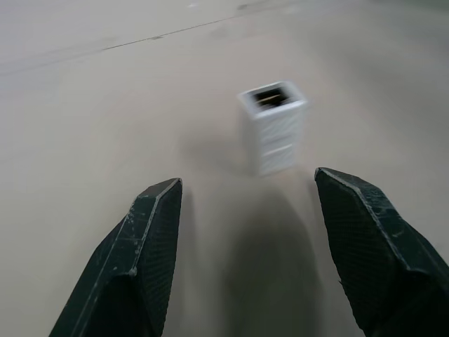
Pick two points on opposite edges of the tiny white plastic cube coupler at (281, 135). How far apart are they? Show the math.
Physical size ≈ 3.5 cm
Opposite edges: (270, 84), (288, 167)
Size in the image = sqrt((288 - 270)^2 + (167 - 84)^2) = 85 px
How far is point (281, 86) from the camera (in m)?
0.10
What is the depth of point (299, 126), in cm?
10.3
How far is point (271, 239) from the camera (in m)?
0.10
